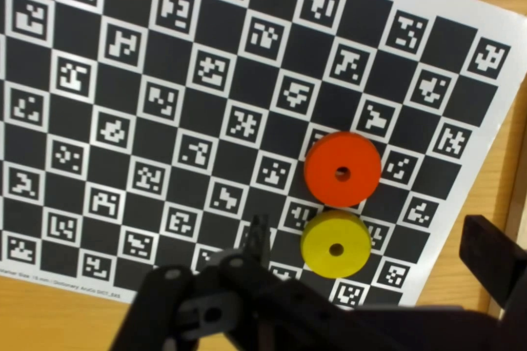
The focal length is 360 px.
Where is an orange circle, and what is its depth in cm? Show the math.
Position in the image: (342, 161)
Edges: (304, 169), (380, 169)
Apparent size = 380 - 304 = 76 px
True size ≈ 3.6 cm
Depth = focal length × true size / apparent size = 360 × 3.6 / 76 = 17.1 cm
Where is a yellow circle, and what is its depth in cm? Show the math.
Position in the image: (335, 242)
Edges: (300, 244), (371, 244)
Apparent size = 371 - 300 = 71 px
True size ≈ 3.6 cm
Depth = focal length × true size / apparent size = 360 × 3.6 / 71 = 18.3 cm
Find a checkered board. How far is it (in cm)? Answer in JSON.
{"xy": [164, 100], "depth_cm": 16.9}
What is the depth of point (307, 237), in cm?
18.3
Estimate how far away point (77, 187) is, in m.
0.183
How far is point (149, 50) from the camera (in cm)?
16.2
